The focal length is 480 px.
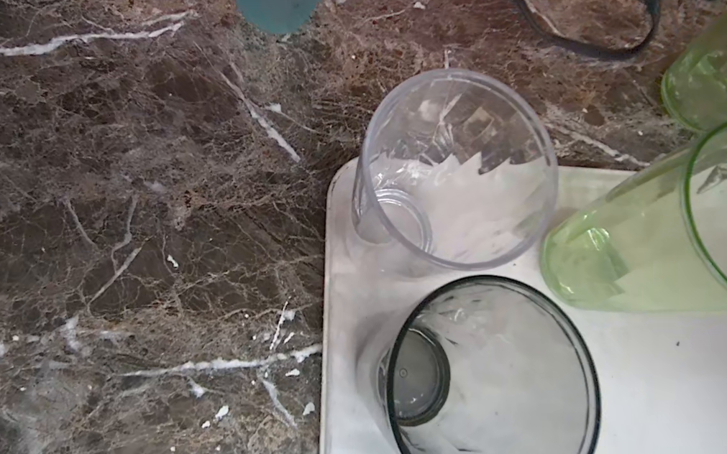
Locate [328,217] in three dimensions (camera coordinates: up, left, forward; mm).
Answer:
(7, 26, 333)

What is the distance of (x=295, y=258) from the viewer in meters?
0.330

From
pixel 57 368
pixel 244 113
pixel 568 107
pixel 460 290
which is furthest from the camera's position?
pixel 568 107

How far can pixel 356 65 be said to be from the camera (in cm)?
37.0

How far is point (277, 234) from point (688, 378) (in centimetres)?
30.1

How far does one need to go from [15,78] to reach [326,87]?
0.726 ft

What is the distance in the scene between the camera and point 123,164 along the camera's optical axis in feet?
1.054

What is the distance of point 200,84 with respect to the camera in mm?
344

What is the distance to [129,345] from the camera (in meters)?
0.298

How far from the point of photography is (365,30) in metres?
0.378

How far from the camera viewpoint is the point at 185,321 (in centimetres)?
30.8

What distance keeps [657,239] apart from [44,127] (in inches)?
14.69

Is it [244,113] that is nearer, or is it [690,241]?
[690,241]

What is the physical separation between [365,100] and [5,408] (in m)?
0.306

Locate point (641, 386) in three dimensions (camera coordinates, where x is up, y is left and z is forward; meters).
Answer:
(-0.102, -0.187, 0.352)

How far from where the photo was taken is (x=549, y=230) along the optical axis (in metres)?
0.370

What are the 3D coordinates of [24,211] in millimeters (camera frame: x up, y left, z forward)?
(10, 227, 303)

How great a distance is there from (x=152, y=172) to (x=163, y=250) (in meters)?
0.053

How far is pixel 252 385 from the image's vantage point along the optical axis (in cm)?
30.8

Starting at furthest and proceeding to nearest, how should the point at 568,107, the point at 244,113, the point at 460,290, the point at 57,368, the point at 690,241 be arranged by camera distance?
the point at 568,107 > the point at 244,113 > the point at 57,368 > the point at 690,241 > the point at 460,290

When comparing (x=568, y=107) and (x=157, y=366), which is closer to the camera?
(x=157, y=366)

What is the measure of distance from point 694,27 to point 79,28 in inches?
19.52
